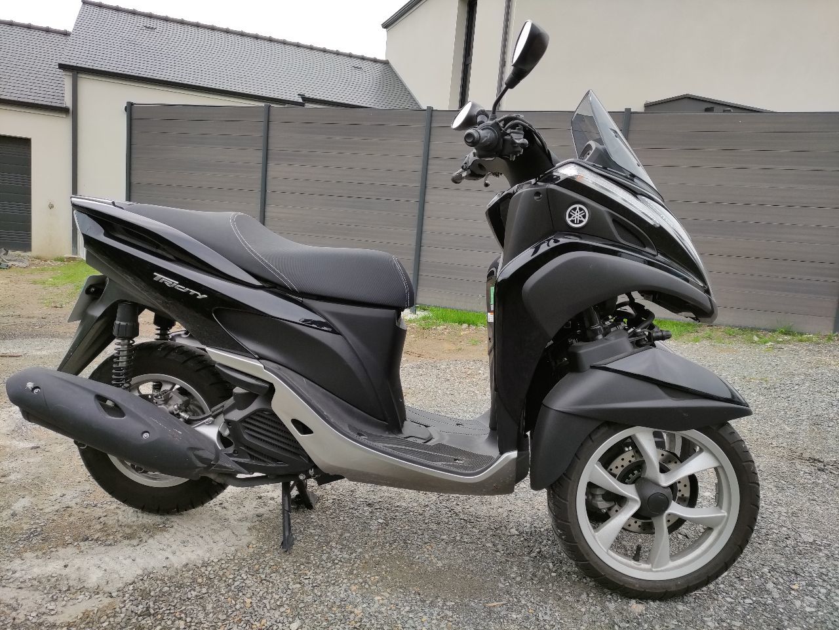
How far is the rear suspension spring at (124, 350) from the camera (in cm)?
161.3
